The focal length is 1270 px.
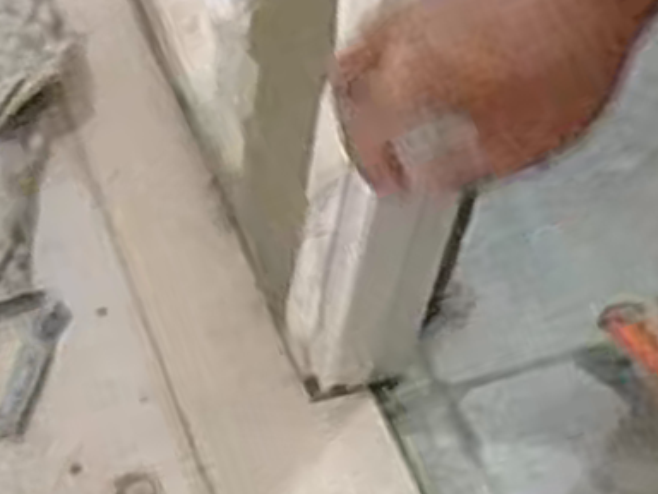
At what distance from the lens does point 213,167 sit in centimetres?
94.1

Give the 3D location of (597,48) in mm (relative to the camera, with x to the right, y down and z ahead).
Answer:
(93, -69, 459)

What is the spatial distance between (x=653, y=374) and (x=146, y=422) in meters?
0.351

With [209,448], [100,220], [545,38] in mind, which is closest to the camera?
[545,38]

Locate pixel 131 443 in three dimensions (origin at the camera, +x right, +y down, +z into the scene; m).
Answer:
(-0.125, 0.124, 0.795)

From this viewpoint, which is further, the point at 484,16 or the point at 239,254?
the point at 239,254

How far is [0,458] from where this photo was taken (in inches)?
30.47

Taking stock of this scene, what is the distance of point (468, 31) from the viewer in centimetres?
48.4

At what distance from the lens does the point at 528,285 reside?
958mm

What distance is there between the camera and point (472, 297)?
951mm

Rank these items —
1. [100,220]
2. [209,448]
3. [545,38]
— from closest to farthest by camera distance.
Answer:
[545,38] → [209,448] → [100,220]

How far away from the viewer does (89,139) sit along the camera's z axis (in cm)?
92.7

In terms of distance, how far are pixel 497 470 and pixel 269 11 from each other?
1.103 feet

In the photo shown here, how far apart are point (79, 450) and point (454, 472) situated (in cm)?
24.6

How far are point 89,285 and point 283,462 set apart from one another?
7.10 inches

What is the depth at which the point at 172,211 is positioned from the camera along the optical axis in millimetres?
912

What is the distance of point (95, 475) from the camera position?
77.8 centimetres

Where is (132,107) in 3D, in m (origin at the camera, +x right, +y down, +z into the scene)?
(-0.147, -0.105, 0.950)

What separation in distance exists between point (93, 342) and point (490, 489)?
278 millimetres

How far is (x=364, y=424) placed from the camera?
2.743ft

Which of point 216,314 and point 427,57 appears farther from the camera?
point 216,314

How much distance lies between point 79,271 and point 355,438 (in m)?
0.218
